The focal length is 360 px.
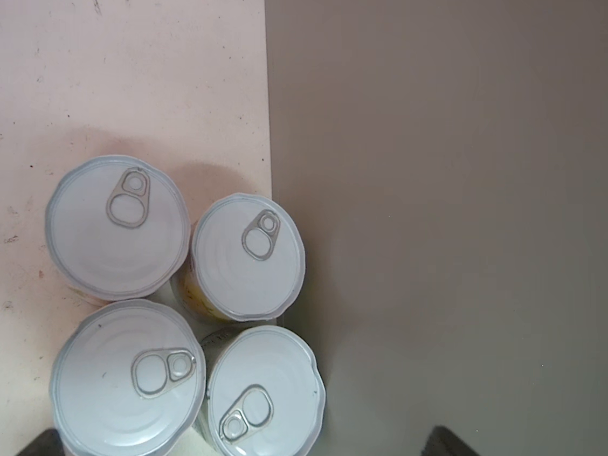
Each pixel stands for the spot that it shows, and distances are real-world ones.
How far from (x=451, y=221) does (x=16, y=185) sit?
9.84 inches

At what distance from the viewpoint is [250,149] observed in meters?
0.310

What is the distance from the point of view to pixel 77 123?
23.7 cm

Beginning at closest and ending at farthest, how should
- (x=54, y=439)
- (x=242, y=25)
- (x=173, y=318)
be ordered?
(x=54, y=439)
(x=173, y=318)
(x=242, y=25)

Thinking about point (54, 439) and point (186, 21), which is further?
point (186, 21)

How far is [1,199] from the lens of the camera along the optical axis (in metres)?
0.199

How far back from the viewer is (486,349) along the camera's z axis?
14.9 cm

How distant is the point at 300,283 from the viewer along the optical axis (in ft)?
0.757

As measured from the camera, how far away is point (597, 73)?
133 millimetres

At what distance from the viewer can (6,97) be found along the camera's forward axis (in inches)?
8.47

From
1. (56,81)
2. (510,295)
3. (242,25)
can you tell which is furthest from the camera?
(242,25)

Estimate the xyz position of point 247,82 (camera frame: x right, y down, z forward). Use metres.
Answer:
(-0.053, -0.121, 0.325)

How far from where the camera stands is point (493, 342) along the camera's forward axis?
0.147 m

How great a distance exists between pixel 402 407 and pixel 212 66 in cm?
27.7

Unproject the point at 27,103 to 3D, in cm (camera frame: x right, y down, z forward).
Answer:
(-18.9, -8.0, 22.1)

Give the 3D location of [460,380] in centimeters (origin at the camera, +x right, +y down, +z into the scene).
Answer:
(6.0, 5.7, 15.5)

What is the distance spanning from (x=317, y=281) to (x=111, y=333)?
12.9 cm

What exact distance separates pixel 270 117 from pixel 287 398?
21.7cm

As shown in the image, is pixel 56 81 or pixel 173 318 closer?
pixel 173 318

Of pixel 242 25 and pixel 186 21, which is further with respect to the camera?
pixel 242 25

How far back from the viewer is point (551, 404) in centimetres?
13.0

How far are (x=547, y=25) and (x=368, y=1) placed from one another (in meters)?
0.112

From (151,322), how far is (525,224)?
0.542 feet
